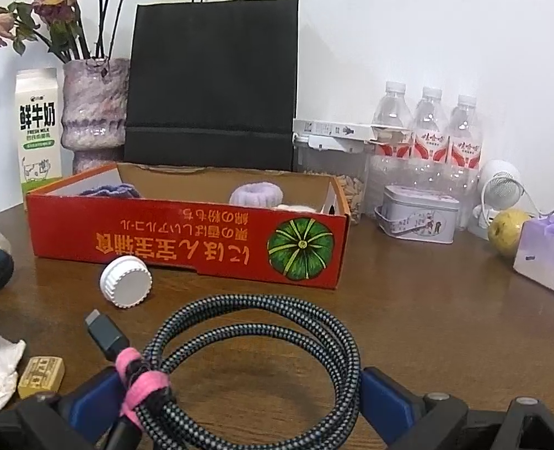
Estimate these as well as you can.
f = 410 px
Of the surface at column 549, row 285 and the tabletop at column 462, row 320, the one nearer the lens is the tabletop at column 462, row 320.
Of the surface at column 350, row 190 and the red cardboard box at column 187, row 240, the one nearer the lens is the red cardboard box at column 187, row 240.
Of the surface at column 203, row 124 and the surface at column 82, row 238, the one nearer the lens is the surface at column 82, row 238.
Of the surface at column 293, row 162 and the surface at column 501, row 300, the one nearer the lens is the surface at column 501, row 300.
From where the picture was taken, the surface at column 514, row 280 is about 44.3 centimetres away.
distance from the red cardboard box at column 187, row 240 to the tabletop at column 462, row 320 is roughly 26.1 centimetres
